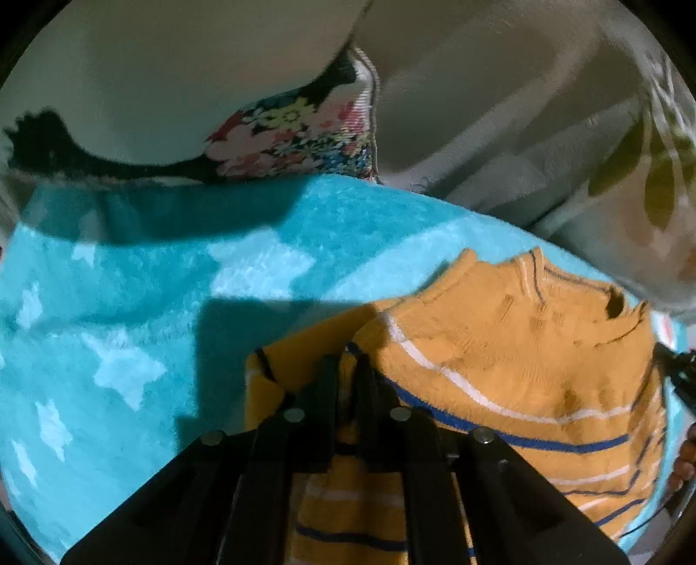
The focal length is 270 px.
Question: Estimate the distance between the camera and the spot at [442, 381].
Answer: That's 4.3 inches.

Question: Find the depth of the spot at [375, 292].
Answer: It's about 5.6 inches away.

Question: At what distance from the camera does the spot at [249, 88] appear?
Answer: 2.8 inches.

Question: depth of the spot at [288, 359]
Answer: It's roughly 4.5 inches from the lens.

Question: Compute the depth of the spot at [249, 166] in camera coordinates.
Answer: It's roughly 5.1 inches from the lens.

Question: How far would I have to move to get from the spot at [544, 122] to the spot at [375, 292] in a straight line?
Answer: 6.8 inches or so.

Question: What's the distance between the spot at [249, 166] and the spot at [288, 359]?
Answer: 4.1 inches or so.

Question: What is the depth value of the spot at [544, 122]?
Answer: Maybe 4.6 inches.

